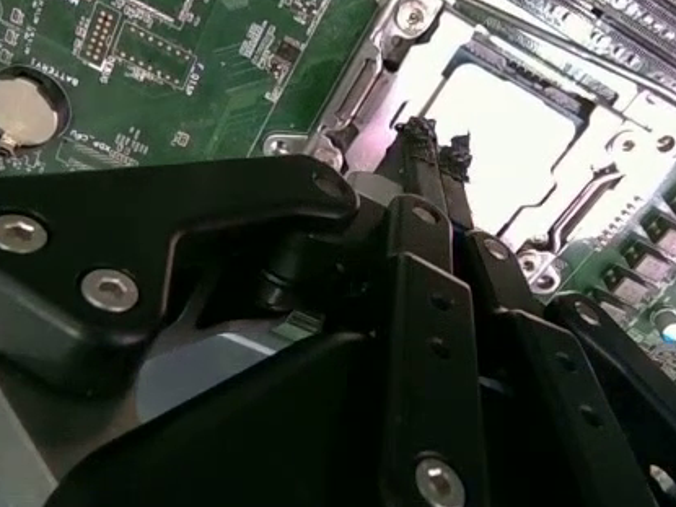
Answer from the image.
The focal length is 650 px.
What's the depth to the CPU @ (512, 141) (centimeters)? 17.0 centimeters
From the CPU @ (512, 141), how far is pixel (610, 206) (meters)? 0.041 meters
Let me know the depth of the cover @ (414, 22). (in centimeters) 15.6 centimeters
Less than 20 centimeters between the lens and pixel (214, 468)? yes
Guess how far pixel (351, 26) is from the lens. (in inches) 6.4 inches
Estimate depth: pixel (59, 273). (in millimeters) 72 millimeters
